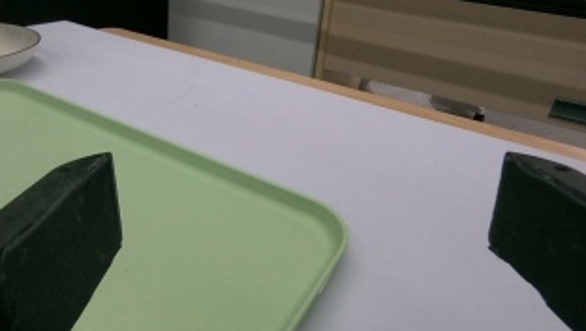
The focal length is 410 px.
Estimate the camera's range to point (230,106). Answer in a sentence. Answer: I'd estimate 41.2 centimetres.
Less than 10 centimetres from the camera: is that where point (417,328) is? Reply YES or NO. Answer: NO
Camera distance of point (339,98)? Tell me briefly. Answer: Estimated at 46.3 centimetres.
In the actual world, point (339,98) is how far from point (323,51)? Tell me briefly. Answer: Straight line: 112.2 centimetres.
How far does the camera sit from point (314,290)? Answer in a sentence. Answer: The depth is 19.7 centimetres.
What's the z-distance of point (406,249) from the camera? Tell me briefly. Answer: 25.0 centimetres, roughly.
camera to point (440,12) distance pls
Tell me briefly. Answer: Roughly 127.9 centimetres from the viewpoint.
